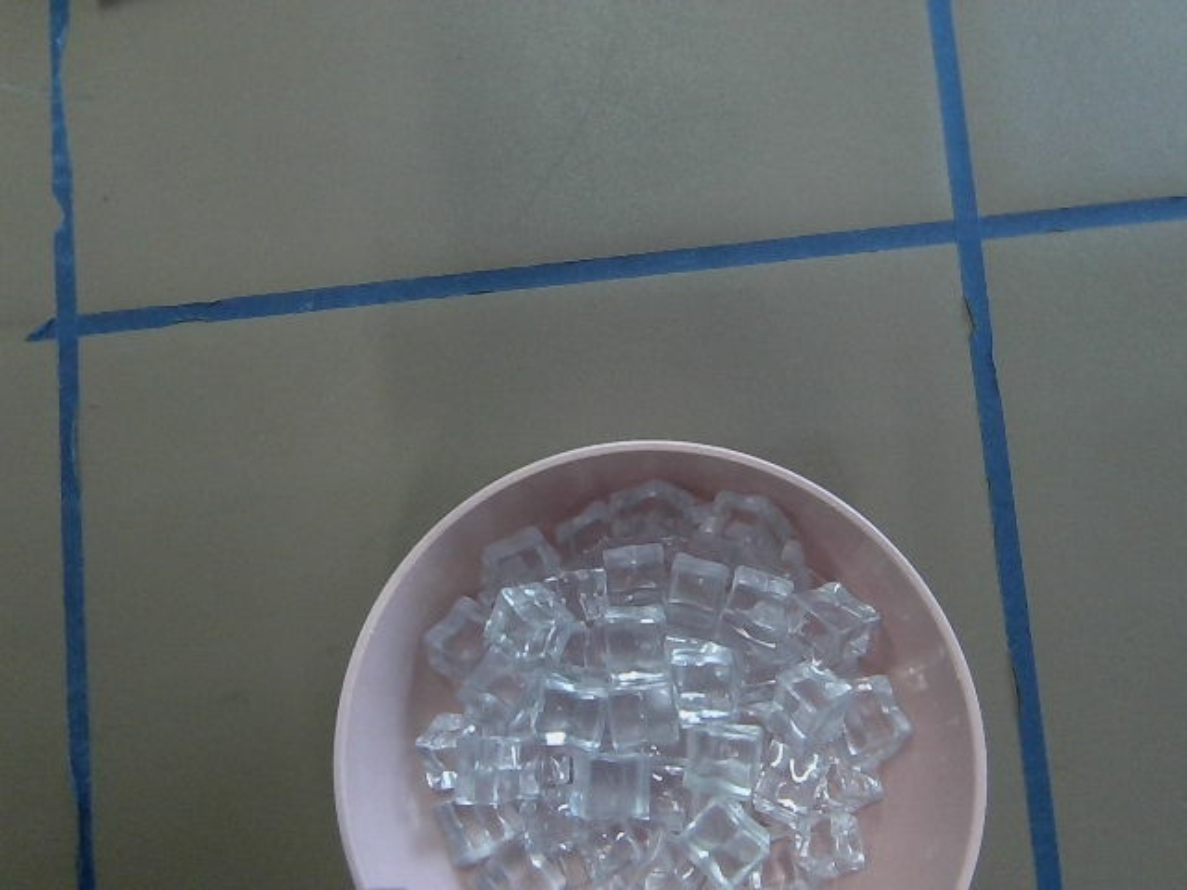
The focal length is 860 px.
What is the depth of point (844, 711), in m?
0.31
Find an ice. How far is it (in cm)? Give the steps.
Position in the image: (455, 644)
Edges: (432, 668), (483, 614)
Span in pixels = √((483 − 432)² + (668 − 614)²) = 74 px
Actual span ≈ 2.8 cm
Depth = focal length × actual span / span in pixels = 860 × 2.8 / 74 = 32.5 cm
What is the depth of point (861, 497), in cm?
36.5
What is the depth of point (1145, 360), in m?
0.36
